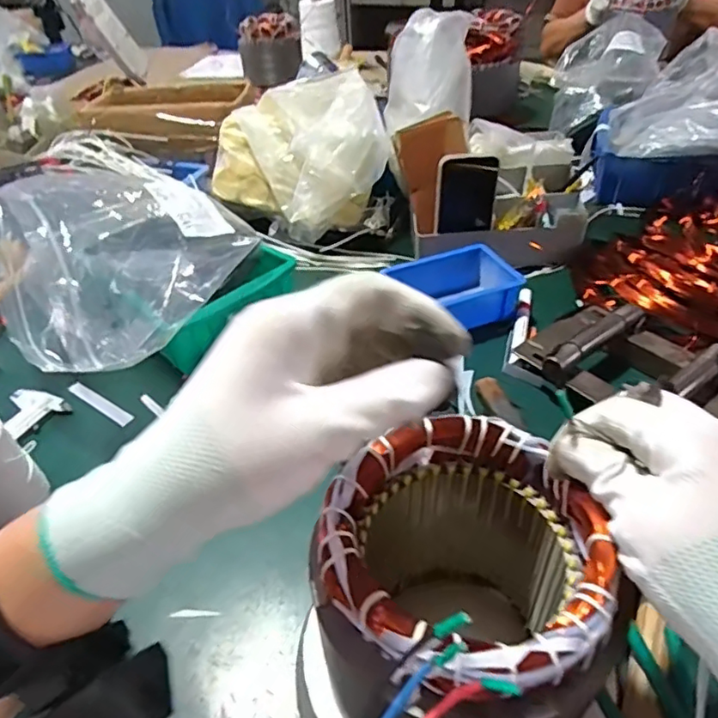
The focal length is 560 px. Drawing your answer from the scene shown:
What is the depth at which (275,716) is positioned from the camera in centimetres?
37.0

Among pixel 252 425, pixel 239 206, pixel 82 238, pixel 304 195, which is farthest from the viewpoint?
pixel 239 206

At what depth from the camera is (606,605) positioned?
0.231 meters

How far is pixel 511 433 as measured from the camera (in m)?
0.310

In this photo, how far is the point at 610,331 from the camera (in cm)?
57.9

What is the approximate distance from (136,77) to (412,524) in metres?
1.116

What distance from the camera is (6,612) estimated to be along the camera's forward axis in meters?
0.211

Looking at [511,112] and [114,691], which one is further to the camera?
[511,112]

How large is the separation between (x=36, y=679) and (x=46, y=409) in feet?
1.396

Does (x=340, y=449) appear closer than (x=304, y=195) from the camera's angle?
Yes

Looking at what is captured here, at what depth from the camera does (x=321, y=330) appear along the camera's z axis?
0.218 m

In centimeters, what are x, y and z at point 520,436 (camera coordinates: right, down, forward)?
(8.8, 4.3, 30.9)

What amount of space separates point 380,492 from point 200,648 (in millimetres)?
210

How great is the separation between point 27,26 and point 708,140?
1.876 meters

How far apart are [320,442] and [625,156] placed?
2.716ft

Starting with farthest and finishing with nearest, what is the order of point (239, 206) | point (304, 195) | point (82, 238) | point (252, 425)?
point (239, 206), point (304, 195), point (82, 238), point (252, 425)

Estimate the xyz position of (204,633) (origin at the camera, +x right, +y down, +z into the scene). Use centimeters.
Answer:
(-11.5, 20.4, 42.0)

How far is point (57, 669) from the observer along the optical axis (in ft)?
0.747

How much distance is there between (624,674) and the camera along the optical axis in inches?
14.23

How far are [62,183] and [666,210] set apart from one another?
2.676ft

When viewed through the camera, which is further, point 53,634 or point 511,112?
point 511,112

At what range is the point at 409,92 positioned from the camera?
0.762 metres

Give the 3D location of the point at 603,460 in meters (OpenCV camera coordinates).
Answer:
(0.111, 0.046, 0.256)
